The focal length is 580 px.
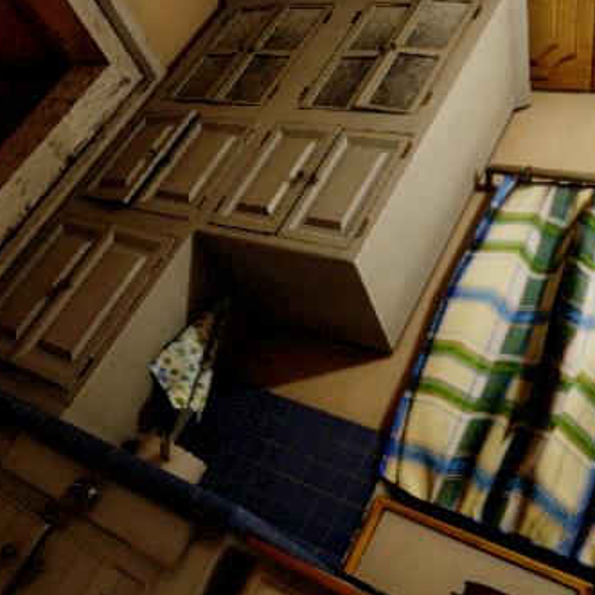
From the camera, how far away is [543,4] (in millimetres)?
2236

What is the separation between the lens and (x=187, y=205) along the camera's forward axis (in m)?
2.06

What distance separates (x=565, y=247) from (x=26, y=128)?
6.76ft

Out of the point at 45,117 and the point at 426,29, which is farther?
the point at 45,117

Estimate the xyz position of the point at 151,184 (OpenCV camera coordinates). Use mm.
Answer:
(-518, -392, 2188)

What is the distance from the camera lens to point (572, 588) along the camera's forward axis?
1318 mm

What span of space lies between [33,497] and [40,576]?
0.20 metres

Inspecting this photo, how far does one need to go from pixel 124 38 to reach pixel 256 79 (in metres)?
0.57

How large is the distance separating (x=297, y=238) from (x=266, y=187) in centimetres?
26

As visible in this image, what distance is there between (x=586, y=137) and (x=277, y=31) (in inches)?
51.8

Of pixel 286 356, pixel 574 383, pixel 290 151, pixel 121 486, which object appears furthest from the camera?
pixel 286 356

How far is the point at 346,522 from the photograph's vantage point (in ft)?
5.42

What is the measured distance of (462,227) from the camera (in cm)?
222

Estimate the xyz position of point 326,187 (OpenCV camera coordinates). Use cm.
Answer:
(10, -33, 185)

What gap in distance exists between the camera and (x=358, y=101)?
2.01m

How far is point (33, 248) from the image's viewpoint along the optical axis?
223 cm

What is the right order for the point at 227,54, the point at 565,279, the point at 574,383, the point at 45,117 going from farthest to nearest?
the point at 227,54
the point at 45,117
the point at 565,279
the point at 574,383

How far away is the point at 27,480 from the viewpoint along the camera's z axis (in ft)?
4.44

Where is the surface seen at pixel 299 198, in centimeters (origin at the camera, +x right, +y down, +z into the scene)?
(1, -30, 186)

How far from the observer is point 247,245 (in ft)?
6.05

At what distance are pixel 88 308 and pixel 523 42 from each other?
1.86m

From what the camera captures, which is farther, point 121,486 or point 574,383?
point 574,383

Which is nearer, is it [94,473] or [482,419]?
[94,473]
